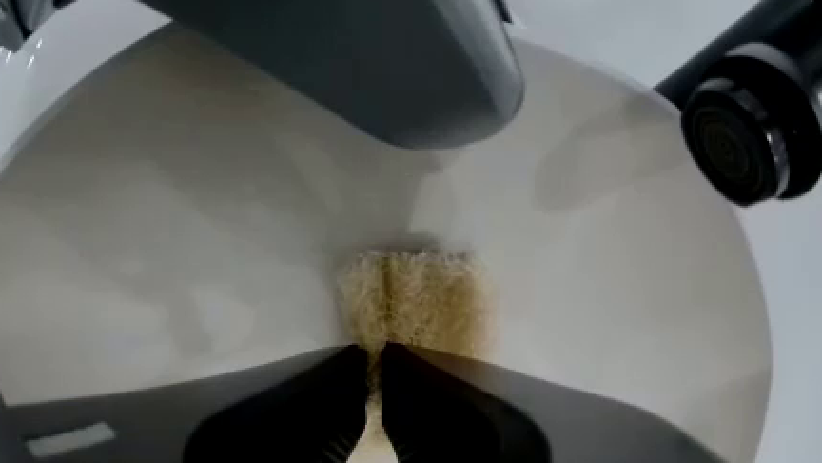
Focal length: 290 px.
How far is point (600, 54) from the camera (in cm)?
16.2
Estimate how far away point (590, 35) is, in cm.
16.0
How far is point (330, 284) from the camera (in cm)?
10.4
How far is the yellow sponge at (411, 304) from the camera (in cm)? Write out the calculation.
True size ≈ 5.4 cm
Edges: (341, 316), (481, 293)
Size in pixels = √((481 - 341)² + (316 - 293)²) = 142 px
Depth = focal length × true size / size in pixels = 290 × 5.4 / 142 = 11.0 cm
